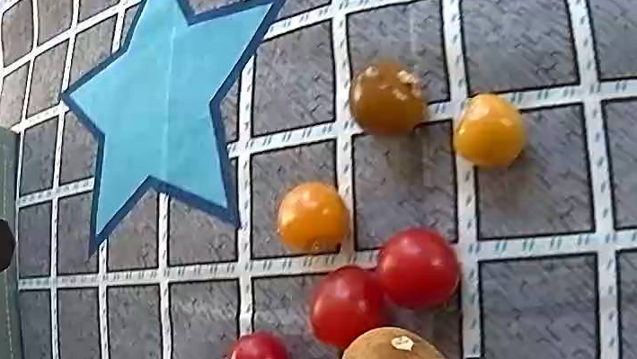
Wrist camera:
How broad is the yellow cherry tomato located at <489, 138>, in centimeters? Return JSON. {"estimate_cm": 1.9}
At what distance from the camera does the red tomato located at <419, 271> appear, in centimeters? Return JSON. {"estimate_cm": 14.7}
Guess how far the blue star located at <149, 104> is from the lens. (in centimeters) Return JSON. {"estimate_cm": 21.3}
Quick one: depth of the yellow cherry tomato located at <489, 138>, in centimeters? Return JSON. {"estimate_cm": 14.8}
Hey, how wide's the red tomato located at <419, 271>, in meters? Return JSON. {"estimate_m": 0.022}
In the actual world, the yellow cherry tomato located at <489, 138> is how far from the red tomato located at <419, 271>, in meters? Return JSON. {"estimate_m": 0.041}
